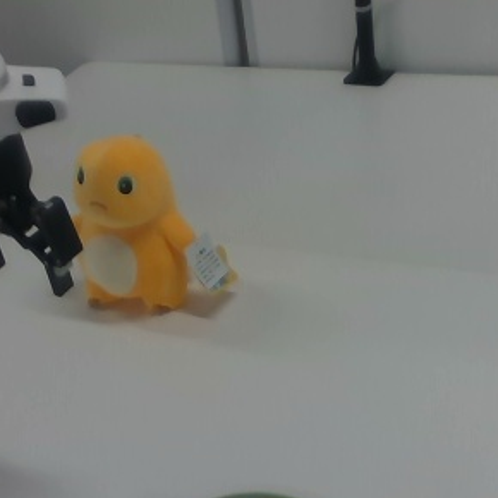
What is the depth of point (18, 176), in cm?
91.4
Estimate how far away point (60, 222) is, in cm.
92.8
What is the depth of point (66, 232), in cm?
93.2
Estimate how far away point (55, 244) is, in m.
0.924
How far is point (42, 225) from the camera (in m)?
0.917
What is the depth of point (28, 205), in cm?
92.7
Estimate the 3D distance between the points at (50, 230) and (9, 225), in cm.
4.6
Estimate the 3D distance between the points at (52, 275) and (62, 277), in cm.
1.0
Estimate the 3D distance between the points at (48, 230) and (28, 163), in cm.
6.6
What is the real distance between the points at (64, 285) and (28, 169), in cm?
11.5
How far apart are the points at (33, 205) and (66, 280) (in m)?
0.084
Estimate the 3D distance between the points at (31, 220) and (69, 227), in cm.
4.2
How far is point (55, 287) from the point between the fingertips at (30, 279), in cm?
5.1
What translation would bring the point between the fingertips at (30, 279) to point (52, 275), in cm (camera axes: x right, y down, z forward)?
2.9, -0.3, -4.8
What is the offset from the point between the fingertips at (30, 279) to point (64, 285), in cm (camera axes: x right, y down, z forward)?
4.0, 0.7, -4.2
